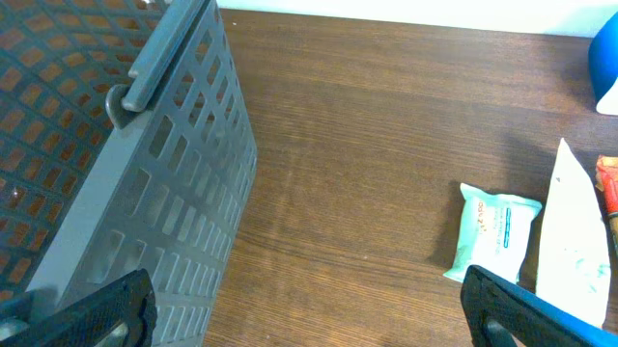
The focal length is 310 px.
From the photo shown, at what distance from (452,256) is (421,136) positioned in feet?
0.544

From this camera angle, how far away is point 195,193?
24.4 centimetres

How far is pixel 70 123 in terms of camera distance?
0.394 metres

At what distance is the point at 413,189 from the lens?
404mm

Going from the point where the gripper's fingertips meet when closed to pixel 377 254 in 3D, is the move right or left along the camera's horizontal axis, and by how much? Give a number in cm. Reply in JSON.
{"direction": "right", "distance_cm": 8.1}

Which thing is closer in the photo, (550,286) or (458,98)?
(550,286)

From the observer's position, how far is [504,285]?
0.260ft

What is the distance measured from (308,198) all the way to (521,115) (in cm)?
31.6

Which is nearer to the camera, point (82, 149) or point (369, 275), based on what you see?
point (369, 275)

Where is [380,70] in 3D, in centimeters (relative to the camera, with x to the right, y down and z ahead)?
(11.1, -16.3, 49.1)

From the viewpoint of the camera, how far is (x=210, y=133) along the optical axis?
0.248 m

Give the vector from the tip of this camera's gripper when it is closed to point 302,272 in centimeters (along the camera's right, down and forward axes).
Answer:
(-0.8, 8.4, 28.1)

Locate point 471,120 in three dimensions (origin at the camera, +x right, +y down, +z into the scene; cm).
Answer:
(22.6, -7.5, 43.5)

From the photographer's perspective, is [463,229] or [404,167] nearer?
[463,229]

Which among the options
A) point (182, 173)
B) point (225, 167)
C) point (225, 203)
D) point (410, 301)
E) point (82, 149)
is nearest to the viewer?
point (182, 173)

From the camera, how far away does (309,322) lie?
0.352 meters

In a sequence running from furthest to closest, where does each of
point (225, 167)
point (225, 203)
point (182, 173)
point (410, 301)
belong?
point (410, 301), point (225, 203), point (225, 167), point (182, 173)

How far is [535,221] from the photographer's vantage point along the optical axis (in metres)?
0.364

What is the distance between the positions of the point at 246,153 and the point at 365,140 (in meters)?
0.171

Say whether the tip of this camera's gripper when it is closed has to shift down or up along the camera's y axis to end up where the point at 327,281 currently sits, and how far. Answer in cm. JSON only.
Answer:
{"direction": "down", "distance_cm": 9.3}

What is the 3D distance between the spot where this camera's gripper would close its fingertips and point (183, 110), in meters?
0.150

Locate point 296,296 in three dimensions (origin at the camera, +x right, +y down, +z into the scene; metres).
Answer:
(-0.015, 0.143, 0.365)

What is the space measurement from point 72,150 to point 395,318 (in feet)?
1.467

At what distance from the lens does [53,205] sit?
1.270 feet

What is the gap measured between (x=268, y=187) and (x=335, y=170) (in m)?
0.094

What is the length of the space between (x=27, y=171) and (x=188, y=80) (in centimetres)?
28.0

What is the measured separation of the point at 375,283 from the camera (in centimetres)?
36.1
